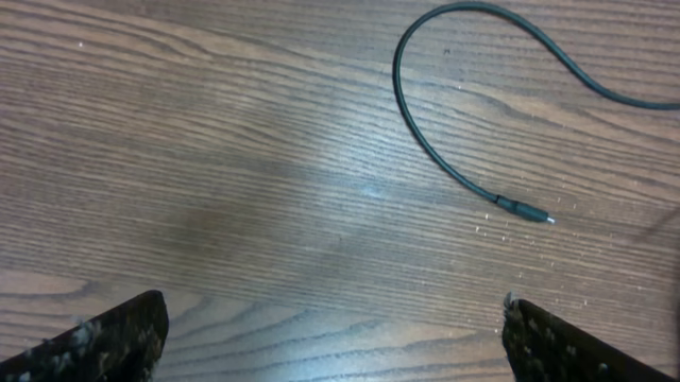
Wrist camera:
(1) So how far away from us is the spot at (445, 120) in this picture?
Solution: approx. 23 cm
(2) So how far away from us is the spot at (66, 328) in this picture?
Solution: approx. 21 cm
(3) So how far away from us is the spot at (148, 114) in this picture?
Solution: approx. 21 cm
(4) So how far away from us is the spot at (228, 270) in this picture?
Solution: approx. 22 cm
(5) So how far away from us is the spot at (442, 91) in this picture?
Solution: approx. 22 cm
